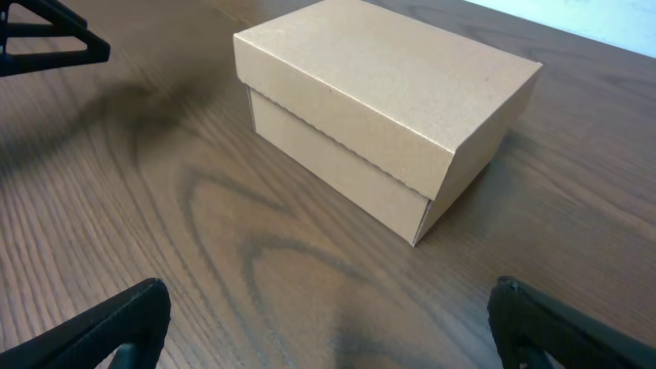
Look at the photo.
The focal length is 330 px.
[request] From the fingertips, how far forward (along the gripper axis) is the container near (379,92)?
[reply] Estimated 14.3 centimetres.
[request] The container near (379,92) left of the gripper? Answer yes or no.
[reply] no
